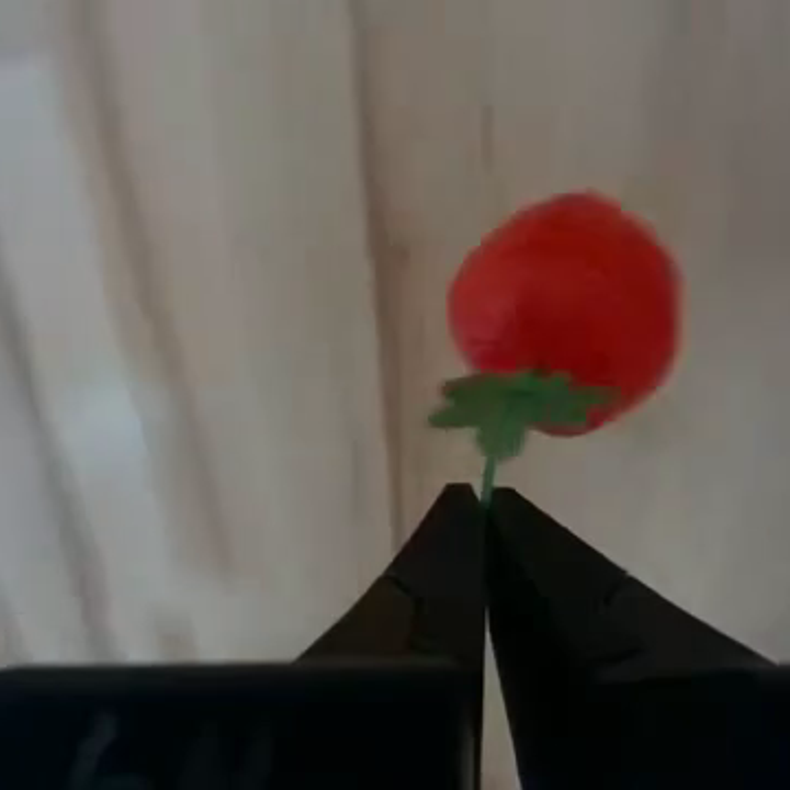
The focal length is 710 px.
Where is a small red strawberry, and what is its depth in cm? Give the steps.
Position in the image: (565, 292)
Edges: (483, 242), (607, 420)
Size in the image = √((607 − 483)² + (420 − 242)²) = 217 px
Physical size ≈ 3.6 cm
Depth = focal length × physical size ÷ size in the image = 710 × 3.6 ÷ 217 = 11.8 cm
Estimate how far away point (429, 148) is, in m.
0.166
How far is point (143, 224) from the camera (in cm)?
20.7
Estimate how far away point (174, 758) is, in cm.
3.6
